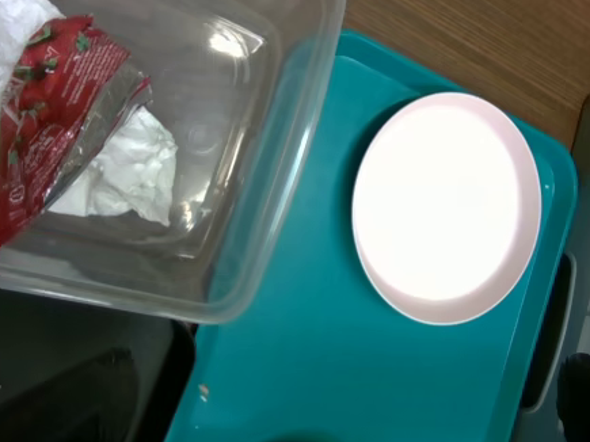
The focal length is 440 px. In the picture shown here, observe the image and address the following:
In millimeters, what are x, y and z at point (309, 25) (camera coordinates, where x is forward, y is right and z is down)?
(230, 8, -103)

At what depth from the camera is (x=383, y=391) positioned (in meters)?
0.362

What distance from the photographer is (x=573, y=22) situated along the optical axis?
0.392m

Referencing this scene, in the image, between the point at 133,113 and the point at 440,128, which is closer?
the point at 133,113

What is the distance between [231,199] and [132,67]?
10.3 centimetres

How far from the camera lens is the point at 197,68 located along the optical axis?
0.298 meters

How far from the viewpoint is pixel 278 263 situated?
12.86 inches

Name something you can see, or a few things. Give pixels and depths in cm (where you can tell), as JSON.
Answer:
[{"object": "napkin", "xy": [118, 172], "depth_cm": 25.5}, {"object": "clear tub", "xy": [254, 262]}]

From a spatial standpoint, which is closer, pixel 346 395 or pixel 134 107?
pixel 134 107

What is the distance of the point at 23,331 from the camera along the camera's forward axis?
285 millimetres

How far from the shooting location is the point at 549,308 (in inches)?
15.26

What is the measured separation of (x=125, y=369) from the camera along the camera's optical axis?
0.316 feet

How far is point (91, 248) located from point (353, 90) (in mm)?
209

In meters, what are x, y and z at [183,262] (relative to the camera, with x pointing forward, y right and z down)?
(0.306, -0.073, 0.028)

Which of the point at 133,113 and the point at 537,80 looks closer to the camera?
the point at 133,113

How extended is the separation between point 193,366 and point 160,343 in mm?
26

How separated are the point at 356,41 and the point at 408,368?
266 millimetres

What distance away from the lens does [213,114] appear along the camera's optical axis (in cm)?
30.4
